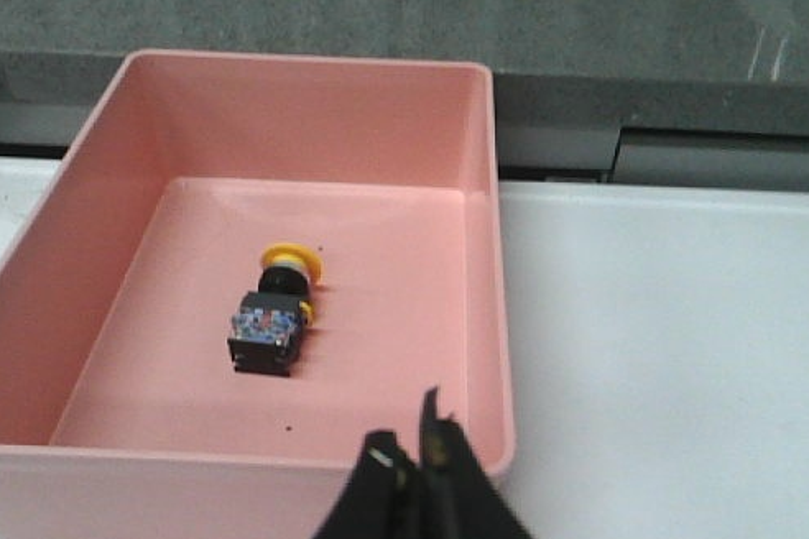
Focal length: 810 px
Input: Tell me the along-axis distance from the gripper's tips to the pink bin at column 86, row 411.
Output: 28 centimetres
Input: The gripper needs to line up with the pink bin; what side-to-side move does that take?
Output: 17 centimetres to the left
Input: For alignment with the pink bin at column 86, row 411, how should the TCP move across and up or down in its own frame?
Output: 17 centimetres to the left and 15 centimetres down
